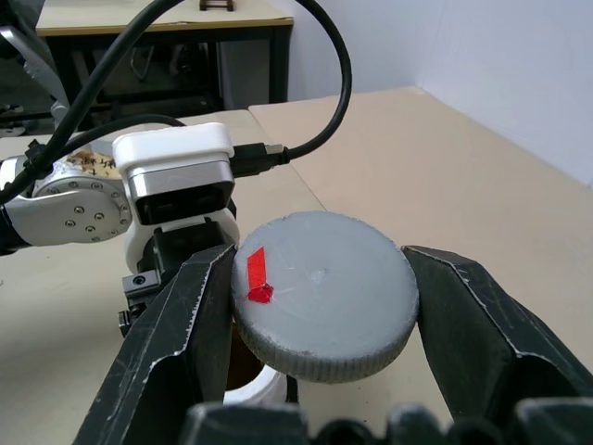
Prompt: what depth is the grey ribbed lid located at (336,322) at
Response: The depth is 8.3cm.

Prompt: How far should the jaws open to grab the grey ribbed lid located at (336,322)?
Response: 4.4cm, roughly.

